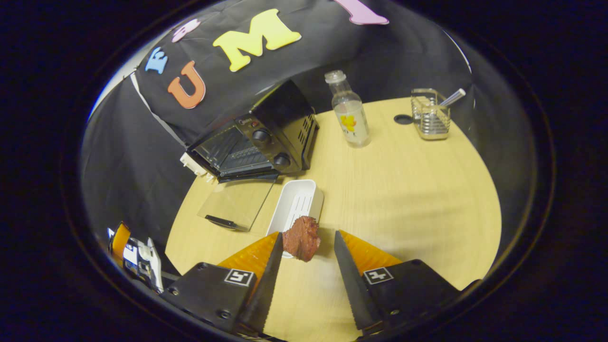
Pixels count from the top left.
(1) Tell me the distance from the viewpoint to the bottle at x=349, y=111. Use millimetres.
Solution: The bottle at x=349, y=111 sits about 268 millimetres away.
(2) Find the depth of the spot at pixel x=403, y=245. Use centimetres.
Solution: Estimated at 16.3 centimetres.
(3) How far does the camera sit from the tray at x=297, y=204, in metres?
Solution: 0.302 metres, roughly.
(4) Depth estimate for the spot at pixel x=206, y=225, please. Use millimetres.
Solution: Close to 427 millimetres.
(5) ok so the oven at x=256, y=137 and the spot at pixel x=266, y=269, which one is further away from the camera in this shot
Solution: That would be the oven at x=256, y=137.
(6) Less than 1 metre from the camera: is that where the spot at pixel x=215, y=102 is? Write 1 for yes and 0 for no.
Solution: 1
